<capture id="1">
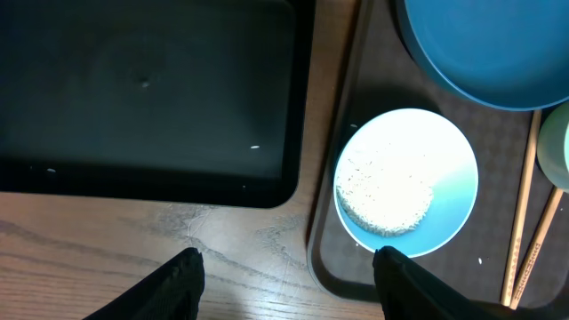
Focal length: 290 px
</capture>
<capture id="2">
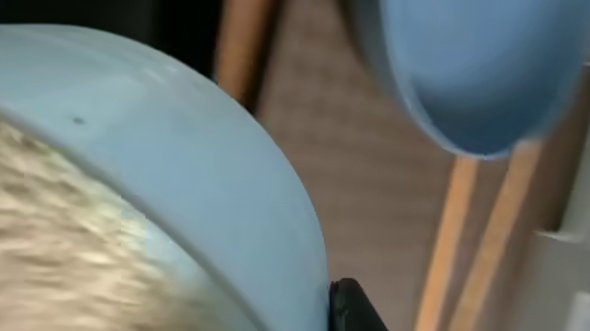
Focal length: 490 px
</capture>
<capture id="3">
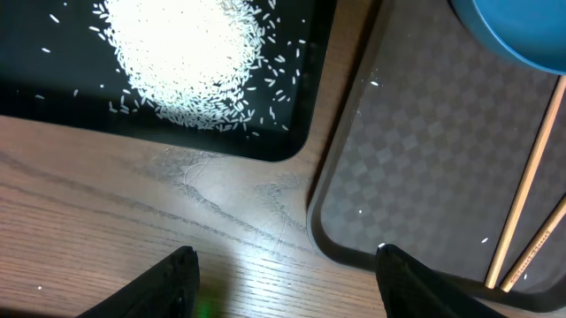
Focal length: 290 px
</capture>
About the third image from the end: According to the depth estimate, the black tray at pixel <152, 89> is 24.6 centimeters from the camera.
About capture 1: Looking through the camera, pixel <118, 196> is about 24.1 centimeters away.
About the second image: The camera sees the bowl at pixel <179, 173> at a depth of 7.0 centimeters.
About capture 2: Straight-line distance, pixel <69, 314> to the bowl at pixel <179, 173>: 7.4 centimeters.
